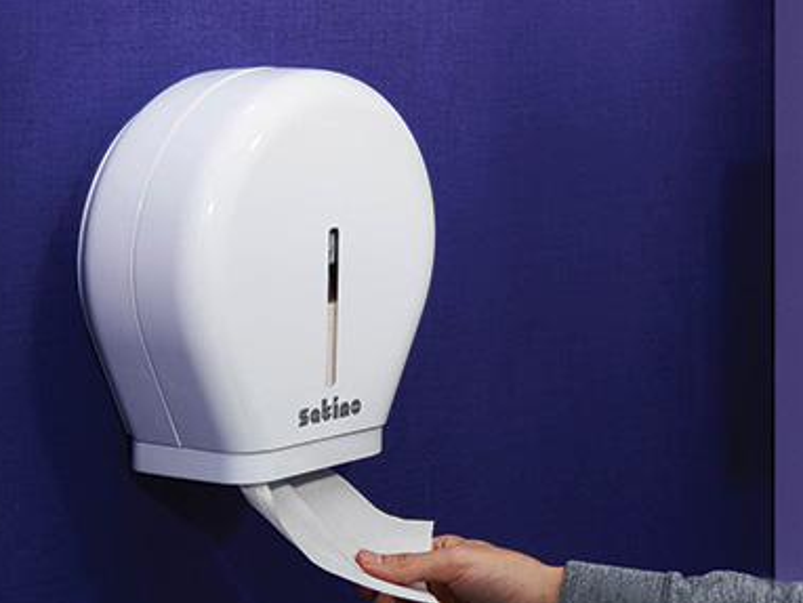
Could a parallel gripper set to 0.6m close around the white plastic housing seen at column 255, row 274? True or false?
True
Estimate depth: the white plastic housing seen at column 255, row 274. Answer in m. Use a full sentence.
From the viewpoint of this photo, the white plastic housing seen at column 255, row 274 is 1.55m away.
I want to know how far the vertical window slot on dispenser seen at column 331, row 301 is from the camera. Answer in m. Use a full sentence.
The image puts the vertical window slot on dispenser seen at column 331, row 301 at a depth of 1.62m.
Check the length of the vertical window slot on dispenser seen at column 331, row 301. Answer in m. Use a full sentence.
The estimated length of the vertical window slot on dispenser seen at column 331, row 301 is 0.10m.
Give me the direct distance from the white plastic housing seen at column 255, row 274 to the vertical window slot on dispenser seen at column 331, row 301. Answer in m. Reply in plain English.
Straight-line distance, the white plastic housing seen at column 255, row 274 to the vertical window slot on dispenser seen at column 331, row 301: 0.08m.
